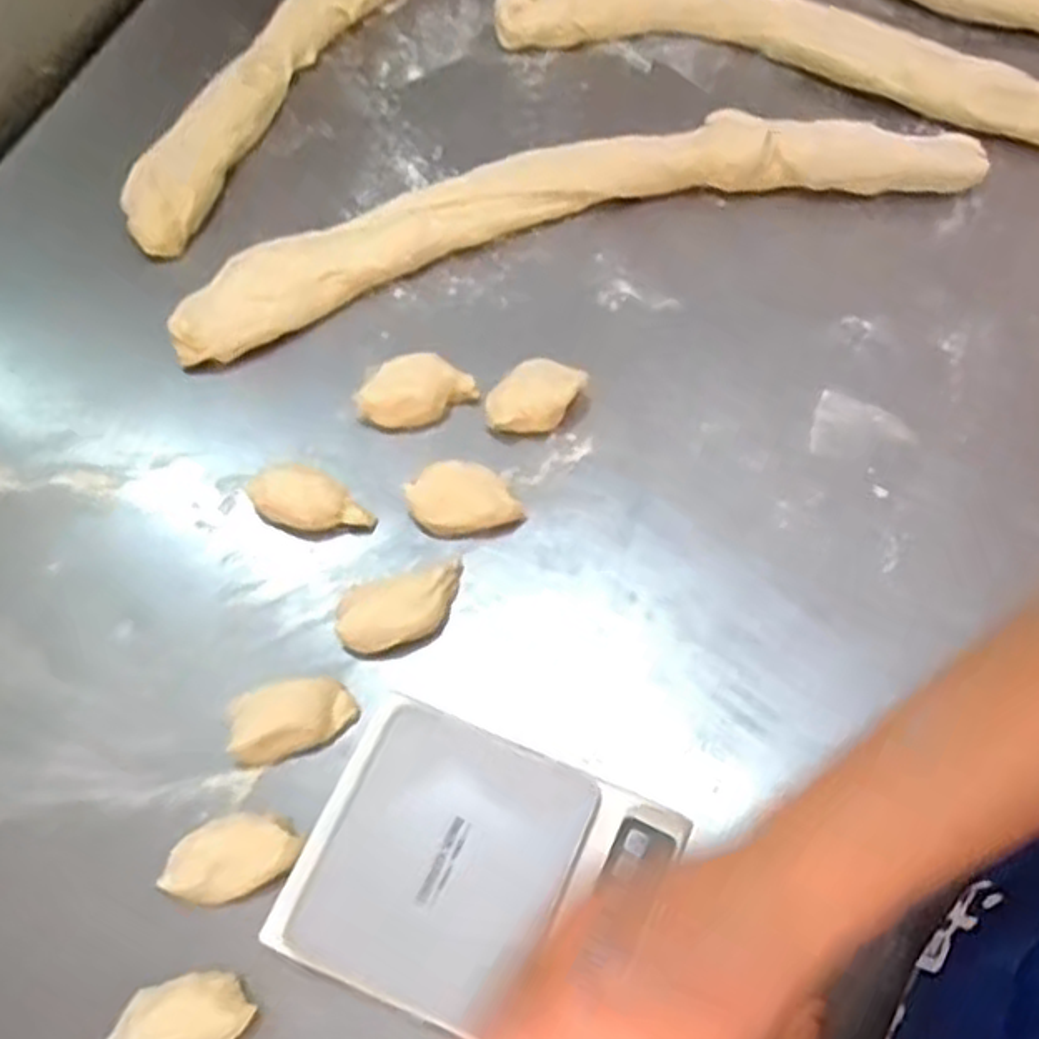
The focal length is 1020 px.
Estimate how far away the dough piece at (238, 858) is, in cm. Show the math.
Edge pixels: (160, 890), (290, 825)
Real size ≈ 7.9 cm
Apparent size = √((290 - 160)² + (890 - 825)²) = 145 px
Distance from the camera = focal length · real size / apparent size = 1020 · 7.9 / 145 = 55.6 cm
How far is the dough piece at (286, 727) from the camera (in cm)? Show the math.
Edge pixels: (227, 747), (355, 700)
Real size ≈ 7.8 cm
Apparent size = √((355 - 227)² + (747 - 700)²) = 136 px
Distance from the camera = focal length · real size / apparent size = 1020 · 7.8 / 136 = 58.5 cm
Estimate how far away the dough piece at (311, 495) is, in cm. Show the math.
Edge pixels: (256, 512), (370, 512)
Real size ≈ 7.0 cm
Apparent size = 370 - 256 = 114 px
Distance from the camera = focal length · real size / apparent size = 1020 · 7.0 / 114 = 62.6 cm
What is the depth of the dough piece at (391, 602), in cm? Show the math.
Edge pixels: (334, 629), (456, 595)
Real size ≈ 7.5 cm
Apparent size = √((456 - 334)² + (629 - 595)²) = 127 px
Distance from the camera = focal length · real size / apparent size = 1020 · 7.5 / 127 = 60.2 cm
